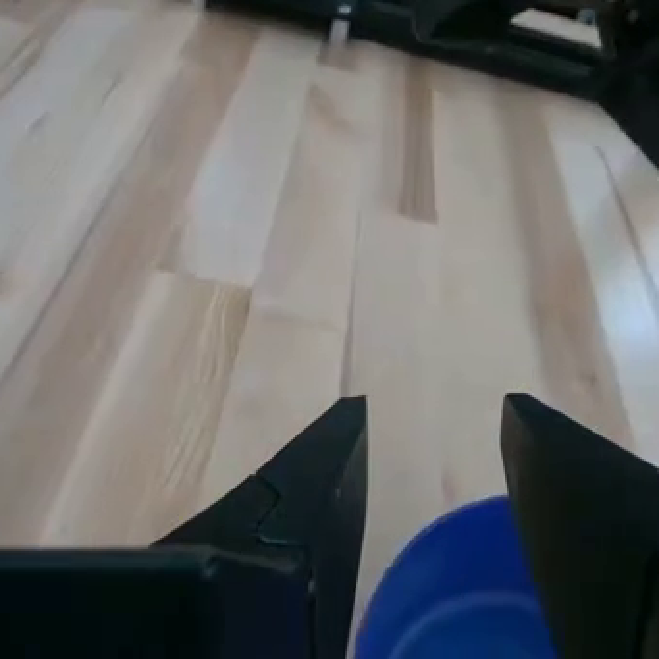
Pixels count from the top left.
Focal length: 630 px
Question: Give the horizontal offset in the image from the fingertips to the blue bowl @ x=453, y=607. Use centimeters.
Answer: 1.3 centimeters right

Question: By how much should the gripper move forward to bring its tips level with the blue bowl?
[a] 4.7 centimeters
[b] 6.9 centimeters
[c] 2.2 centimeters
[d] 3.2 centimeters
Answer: b

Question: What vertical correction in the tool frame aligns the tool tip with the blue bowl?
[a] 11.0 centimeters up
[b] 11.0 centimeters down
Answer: b

